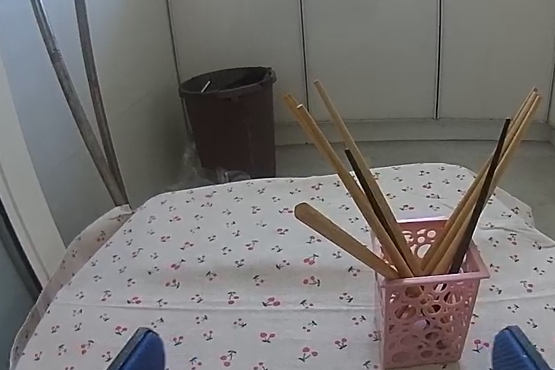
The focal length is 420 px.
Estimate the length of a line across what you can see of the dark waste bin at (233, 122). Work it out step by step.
Real span ≈ 22.2 cm
Opposite edges: (190, 130), (273, 119)
Span in the image = sqrt((273 - 190)^2 + (130 - 119)^2) = 84 px
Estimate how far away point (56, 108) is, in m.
0.597
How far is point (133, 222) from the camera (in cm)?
54.6
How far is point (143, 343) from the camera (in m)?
0.096
